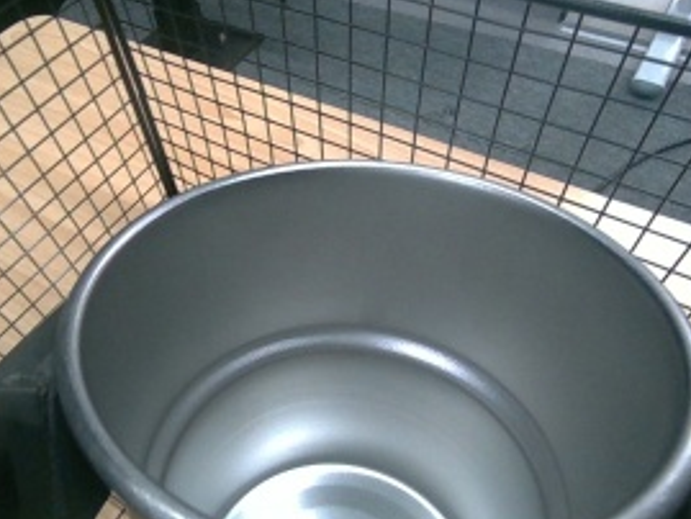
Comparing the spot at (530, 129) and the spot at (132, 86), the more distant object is the spot at (530, 129).
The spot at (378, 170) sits 10.2 cm from the camera.
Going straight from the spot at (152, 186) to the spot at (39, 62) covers 20.4 cm.
